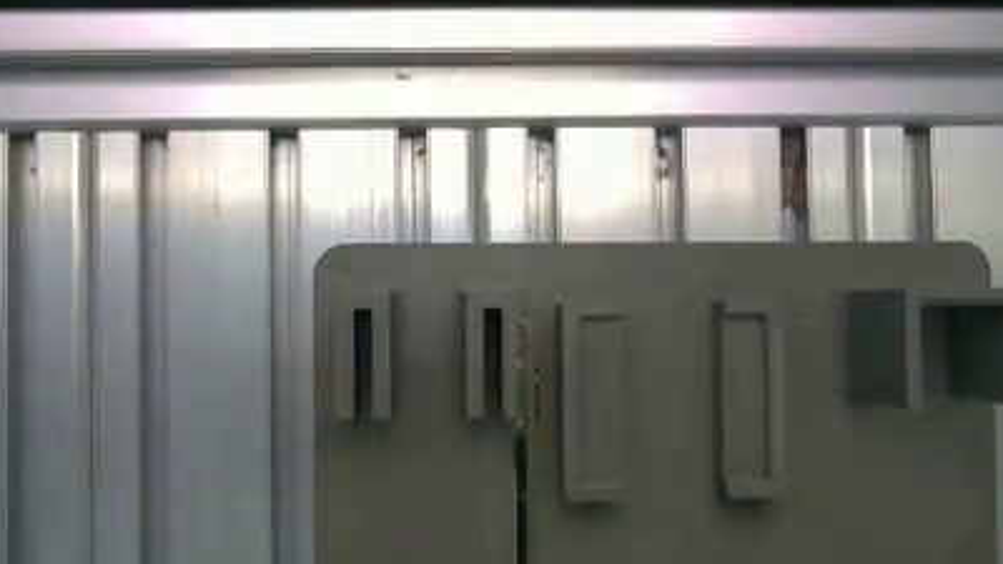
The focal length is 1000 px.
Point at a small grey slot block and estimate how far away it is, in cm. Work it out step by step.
Position in the image: (753, 404)
Endpoints: (749, 304), (753, 499)
Size in pixels = √((753 − 749)² + (499 − 304)²) = 195 px
Physical size ≈ 5.7 cm
Depth = focal length × physical size ÷ size in pixels = 1000 × 5.7 ÷ 195 = 29.2 cm
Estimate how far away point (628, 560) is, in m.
0.297
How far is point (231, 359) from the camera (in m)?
0.303
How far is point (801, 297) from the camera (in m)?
0.302
